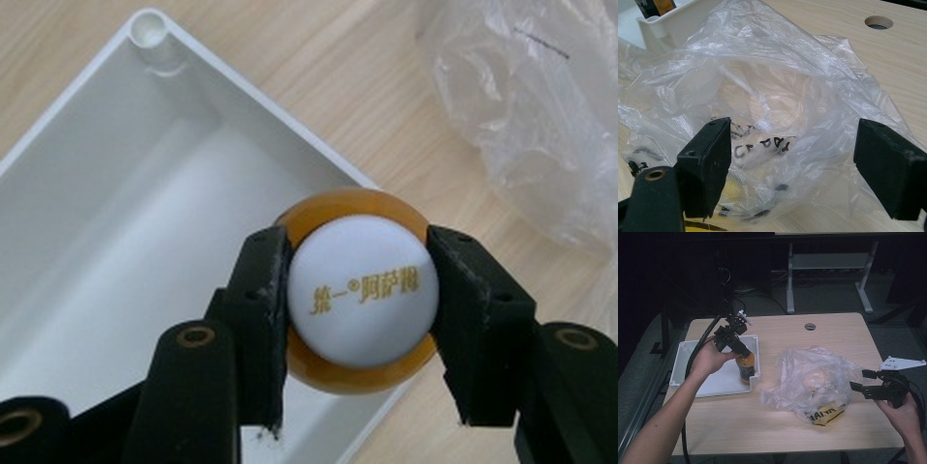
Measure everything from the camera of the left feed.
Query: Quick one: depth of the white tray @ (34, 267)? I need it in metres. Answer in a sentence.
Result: The range from the camera to the white tray @ (34, 267) is 0.264 metres.
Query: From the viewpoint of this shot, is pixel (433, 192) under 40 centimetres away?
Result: Yes
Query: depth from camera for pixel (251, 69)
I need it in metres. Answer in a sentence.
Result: The range from the camera to pixel (251, 69) is 0.286 metres.
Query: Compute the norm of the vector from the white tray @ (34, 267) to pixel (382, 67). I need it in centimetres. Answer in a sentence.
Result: The estimated distance from pixel (382, 67) to the white tray @ (34, 267) is 23.9 centimetres.
